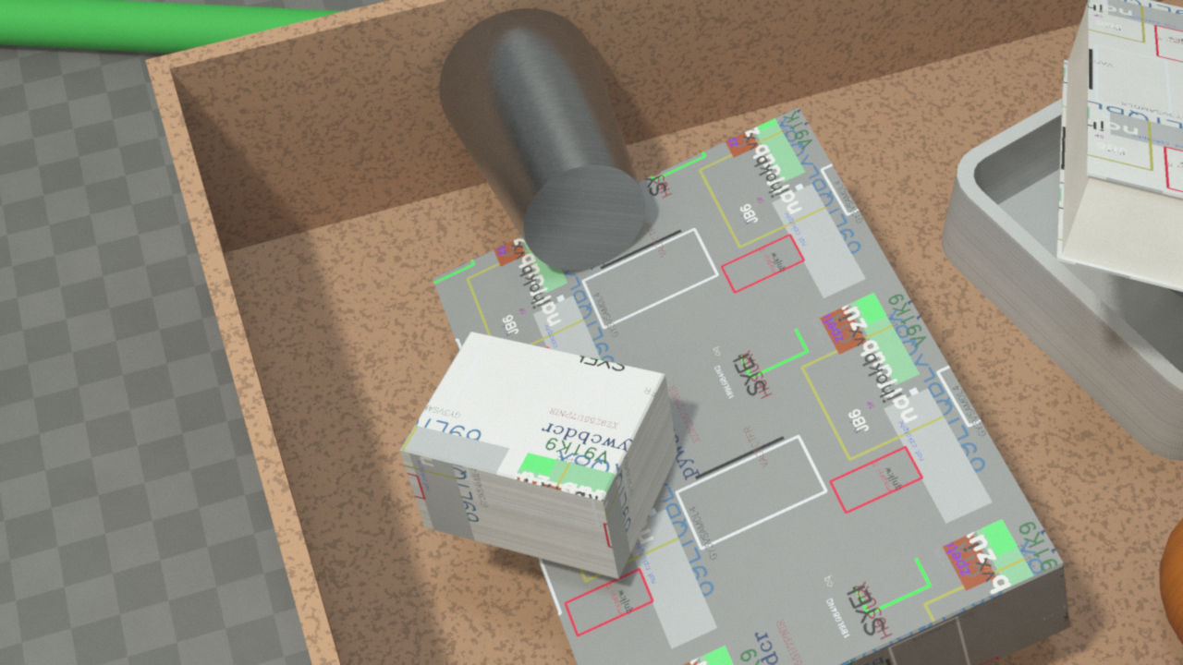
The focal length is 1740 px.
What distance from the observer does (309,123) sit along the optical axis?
745 mm

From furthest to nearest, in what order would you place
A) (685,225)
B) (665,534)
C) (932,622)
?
(685,225), (665,534), (932,622)

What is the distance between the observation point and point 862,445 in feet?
2.03

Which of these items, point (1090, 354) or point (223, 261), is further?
point (1090, 354)

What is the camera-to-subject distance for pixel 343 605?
68.2cm

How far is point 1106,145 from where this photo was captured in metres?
0.59

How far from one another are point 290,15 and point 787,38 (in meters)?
0.24

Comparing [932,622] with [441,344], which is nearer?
[932,622]

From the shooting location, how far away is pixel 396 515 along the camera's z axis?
0.71 m

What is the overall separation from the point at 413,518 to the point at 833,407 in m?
0.18

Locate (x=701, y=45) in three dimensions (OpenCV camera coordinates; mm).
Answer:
(50, -130, 789)

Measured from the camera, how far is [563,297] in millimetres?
685

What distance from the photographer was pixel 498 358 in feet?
2.03

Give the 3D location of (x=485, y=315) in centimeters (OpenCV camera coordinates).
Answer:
(-4.2, -0.7, 69.1)

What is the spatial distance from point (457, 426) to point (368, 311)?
0.18 meters

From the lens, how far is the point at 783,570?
60.2 cm

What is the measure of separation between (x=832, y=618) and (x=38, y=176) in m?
0.45
